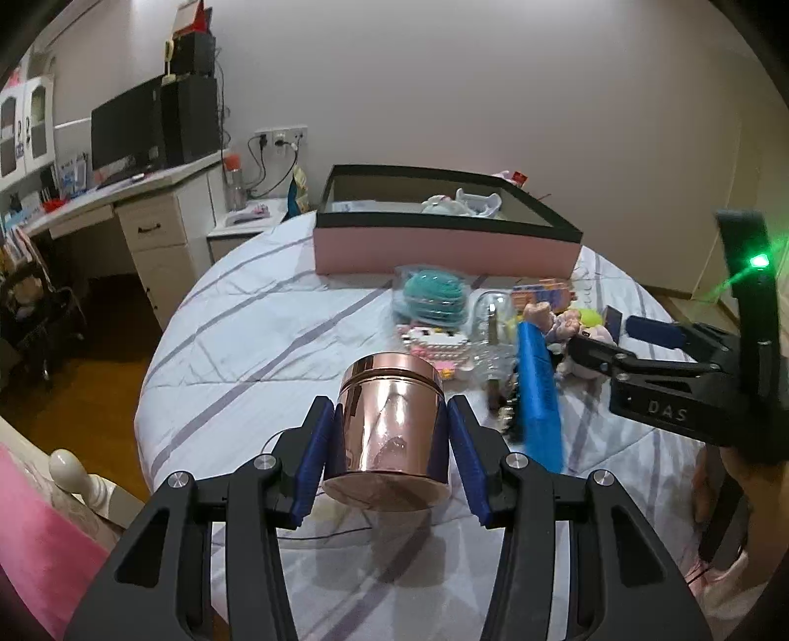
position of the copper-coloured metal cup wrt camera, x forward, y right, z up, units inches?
(3.4, 0.0, -1.6)
